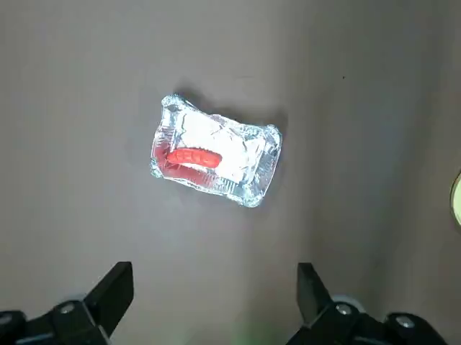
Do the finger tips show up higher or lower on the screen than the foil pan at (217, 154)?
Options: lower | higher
lower
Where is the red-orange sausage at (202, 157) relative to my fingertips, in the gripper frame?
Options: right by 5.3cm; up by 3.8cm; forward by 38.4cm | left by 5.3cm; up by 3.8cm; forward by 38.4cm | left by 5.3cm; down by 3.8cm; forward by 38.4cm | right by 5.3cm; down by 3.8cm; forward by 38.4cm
left by 5.3cm; up by 3.8cm; forward by 38.4cm
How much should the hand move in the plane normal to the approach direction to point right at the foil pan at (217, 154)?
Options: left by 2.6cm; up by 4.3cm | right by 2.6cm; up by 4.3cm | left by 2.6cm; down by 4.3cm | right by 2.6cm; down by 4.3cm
left by 2.6cm; up by 4.3cm
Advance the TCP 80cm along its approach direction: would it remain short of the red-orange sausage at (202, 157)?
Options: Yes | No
No
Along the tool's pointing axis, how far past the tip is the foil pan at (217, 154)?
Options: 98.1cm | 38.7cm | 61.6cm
38.7cm
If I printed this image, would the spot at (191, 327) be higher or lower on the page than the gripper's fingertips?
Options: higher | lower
lower
